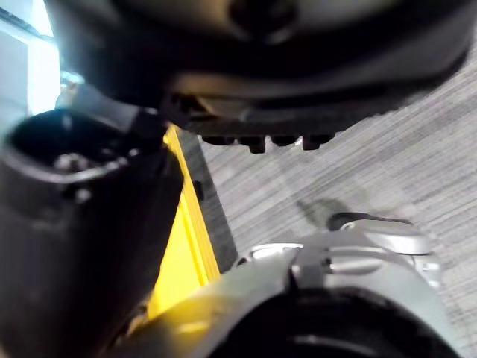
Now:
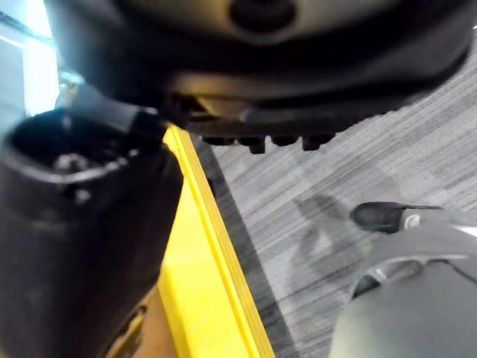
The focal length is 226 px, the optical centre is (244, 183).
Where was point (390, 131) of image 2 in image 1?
[366, 147]
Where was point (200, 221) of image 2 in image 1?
[184, 222]
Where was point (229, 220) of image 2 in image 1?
[214, 223]
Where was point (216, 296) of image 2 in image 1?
[194, 293]
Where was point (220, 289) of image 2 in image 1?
[198, 287]
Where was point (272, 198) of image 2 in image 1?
[256, 204]
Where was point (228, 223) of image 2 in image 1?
[212, 226]
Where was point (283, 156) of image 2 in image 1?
[269, 163]
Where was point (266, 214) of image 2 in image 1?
[250, 218]
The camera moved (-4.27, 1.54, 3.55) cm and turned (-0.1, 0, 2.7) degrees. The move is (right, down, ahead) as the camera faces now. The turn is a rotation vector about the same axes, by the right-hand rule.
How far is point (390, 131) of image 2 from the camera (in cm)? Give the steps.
In image 1: (366, 147)
Lens distortion: small
Corrected for the turn = (366, 147) rotated by (0.1, 0, -2.7) degrees = (364, 141)
Parallax in x = 364 - 390 = -26 px
Pixels from centre = 364 - 244 = 120 px
Depth = (focal length * move right - pixels from centre * move ahead) / parallax = (226 * (-4.27) - 120 * 3.55) / (-26) = (-965.02 - 426) / (-26) = -1391.02 / (-26) = 53.5 cm
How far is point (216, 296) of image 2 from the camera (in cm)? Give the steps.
In image 1: (194, 293)
Lens distortion: small
Corrected for the turn = (194, 293) rotated by (0.1, 0, -2.7) degrees = (199, 295)
Parallax in x = 199 - 216 = -17 px
Pixels from centre = 199 - 244 = -45 px
Depth = (focal length * move right - pixels from centre * move ahead) / parallax = (226 * (-4.27) - (-45) * 3.55) / (-17) = (-965.02 - (-159.75)) / (-17) = -805.27 / (-17) = 47.4 cm
